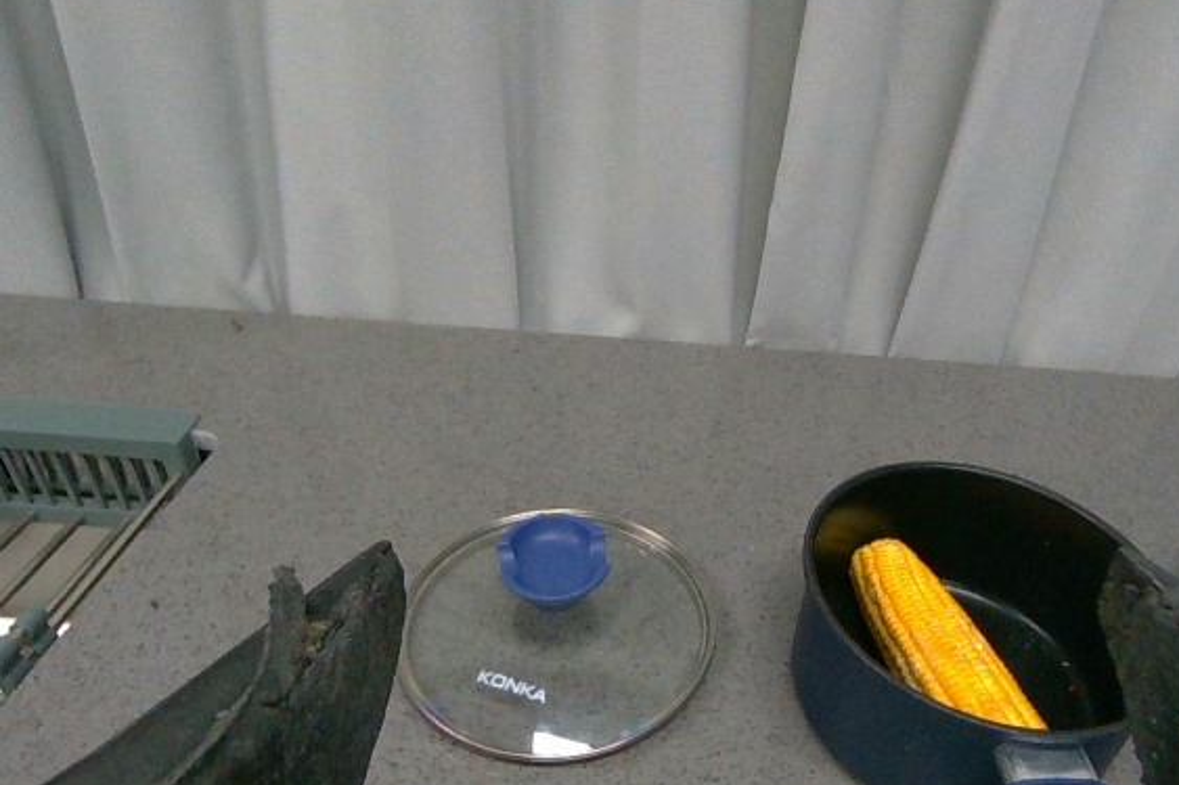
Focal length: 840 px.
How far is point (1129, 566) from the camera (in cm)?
9.4
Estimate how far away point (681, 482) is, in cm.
56.3
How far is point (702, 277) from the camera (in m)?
0.69
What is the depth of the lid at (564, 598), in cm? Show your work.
Real size ≈ 12.3 cm
Endpoints: (542, 760), (576, 511)
Size in pixels = √((576 − 542)² + (760 − 511)²) = 251 px
Distance from the camera = focal length × real size / size in pixels = 840 × 12.3 / 251 = 41.2 cm
